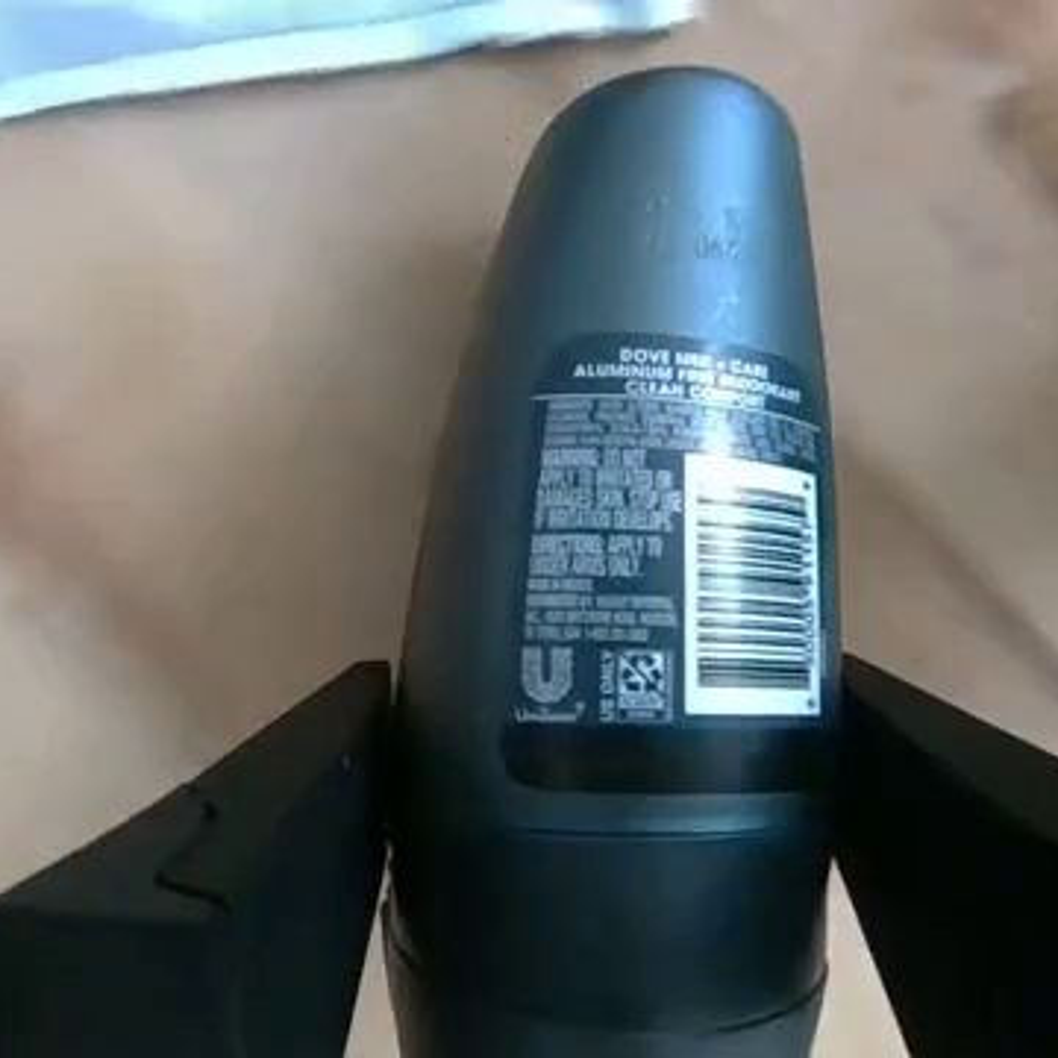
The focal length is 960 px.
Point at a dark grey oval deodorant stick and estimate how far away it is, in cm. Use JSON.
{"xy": [618, 659], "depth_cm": 8.2}
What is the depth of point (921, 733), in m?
0.08
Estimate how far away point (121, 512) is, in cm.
11.8
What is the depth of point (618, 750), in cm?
8.1
